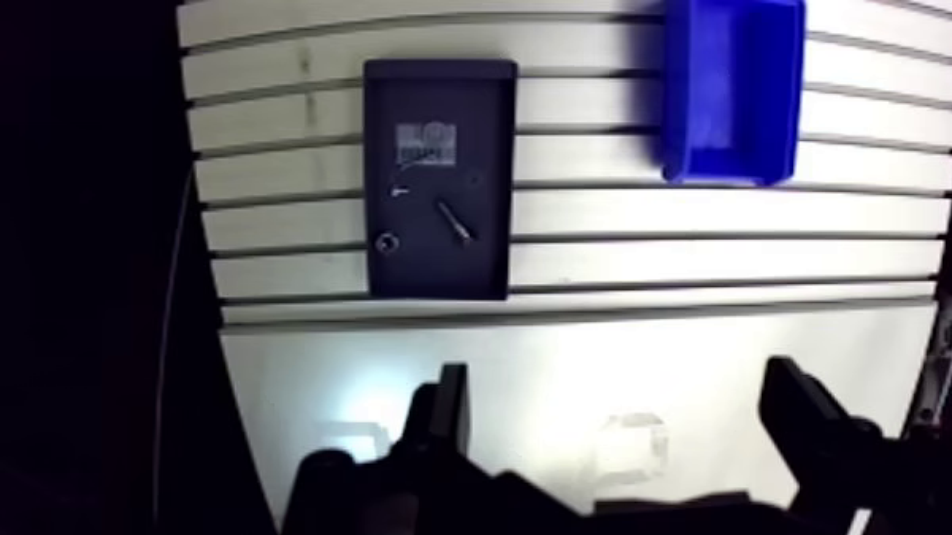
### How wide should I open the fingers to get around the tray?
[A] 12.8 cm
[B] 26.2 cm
[A]

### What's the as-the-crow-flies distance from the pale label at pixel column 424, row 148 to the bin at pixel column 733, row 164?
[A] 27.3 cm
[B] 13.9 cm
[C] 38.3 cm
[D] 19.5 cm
[A]

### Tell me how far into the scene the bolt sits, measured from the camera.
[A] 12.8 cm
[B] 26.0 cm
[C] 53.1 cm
[C]

